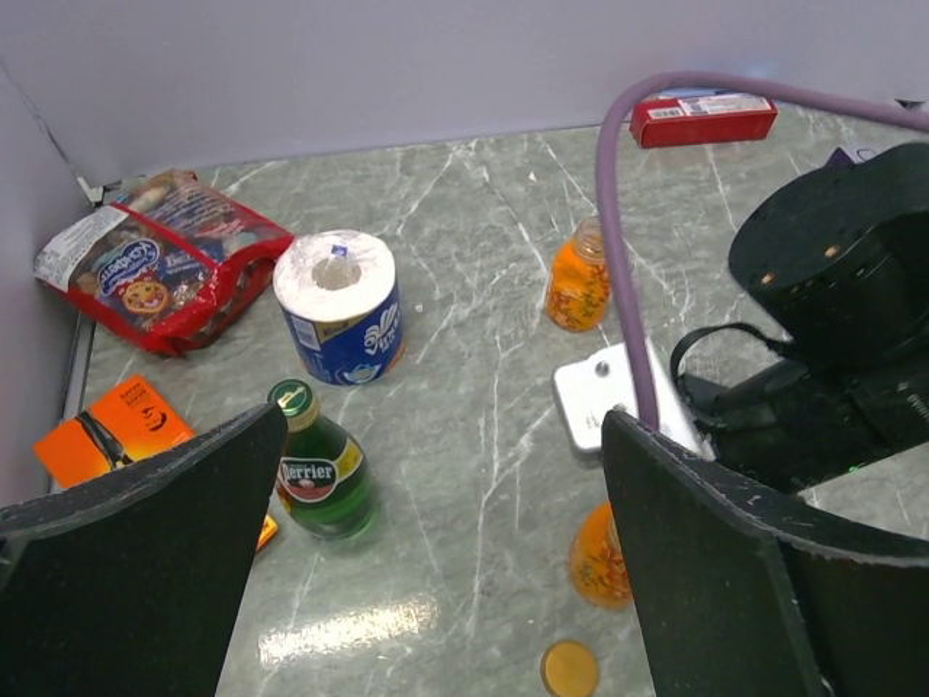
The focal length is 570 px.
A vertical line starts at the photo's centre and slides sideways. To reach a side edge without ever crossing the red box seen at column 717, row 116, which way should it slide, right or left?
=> Left
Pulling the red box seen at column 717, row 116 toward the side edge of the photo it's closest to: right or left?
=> Right
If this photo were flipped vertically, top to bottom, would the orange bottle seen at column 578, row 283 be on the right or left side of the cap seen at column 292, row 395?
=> Right
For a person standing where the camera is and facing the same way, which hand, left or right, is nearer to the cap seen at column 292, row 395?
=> Left
